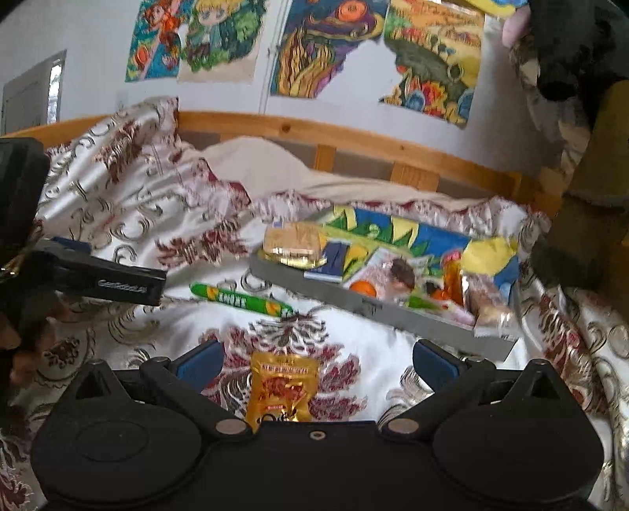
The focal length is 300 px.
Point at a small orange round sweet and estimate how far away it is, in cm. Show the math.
Location: (364, 288)
Edges: (351, 284), (376, 291)
Size in the image = √((376 − 351)² + (291 − 284)²) = 26 px
Real size ≈ 3.0 cm
Depth = focal length × real size / size in the image = 300 × 3.0 / 26 = 34.6 cm
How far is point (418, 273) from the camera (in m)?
0.366
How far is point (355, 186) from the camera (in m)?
0.619
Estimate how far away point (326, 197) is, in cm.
59.9
